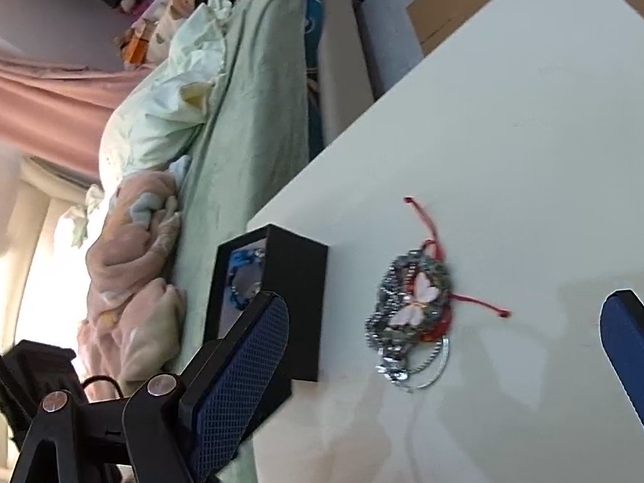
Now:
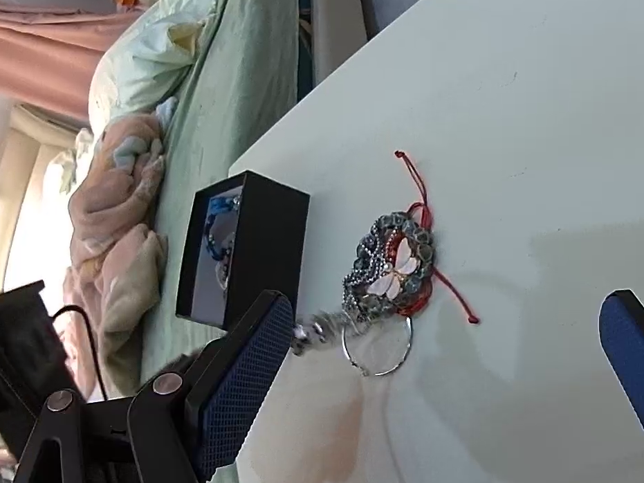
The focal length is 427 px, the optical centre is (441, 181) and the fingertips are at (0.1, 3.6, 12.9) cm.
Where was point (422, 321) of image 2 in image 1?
[445, 348]
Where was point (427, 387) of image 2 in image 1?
[451, 417]
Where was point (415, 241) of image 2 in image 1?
[432, 272]
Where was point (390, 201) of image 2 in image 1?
[404, 245]
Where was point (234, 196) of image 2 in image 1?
[256, 248]
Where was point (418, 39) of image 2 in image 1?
[426, 95]
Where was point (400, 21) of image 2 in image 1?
[408, 79]
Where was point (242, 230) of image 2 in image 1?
[266, 280]
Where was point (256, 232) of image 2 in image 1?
[279, 282]
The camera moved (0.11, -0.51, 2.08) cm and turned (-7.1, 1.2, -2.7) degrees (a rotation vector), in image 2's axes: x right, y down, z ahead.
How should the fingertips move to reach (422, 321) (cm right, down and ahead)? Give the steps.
In image 1: (445, 348)
Lens distortion: too large to triangulate
Estimated depth ≈ 22.1 cm
Right of the camera ≈ -1.0 cm
Down from the camera ≈ 7.5 cm
From the fingertips = (right, down, depth) − fingertips = (-1.0, 7.5, 22.1) − (0.1, 3.6, 12.9) = (-1.1, 3.9, 9.2) cm
Would the fingertips close on that exact spot? no
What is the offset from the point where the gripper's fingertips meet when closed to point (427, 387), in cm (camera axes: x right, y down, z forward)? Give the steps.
In image 1: (451, 417)
Lens distortion: too large to triangulate
Estimated depth ≈ 20.5 cm
Right of the camera ≈ -0.7 cm
Down from the camera ≈ 10.8 cm
From the fingertips = (right, down, depth) − fingertips = (-0.7, 10.8, 20.5) − (0.1, 3.6, 12.9) = (-0.8, 7.2, 7.6) cm
Would the fingertips close on that exact spot? no
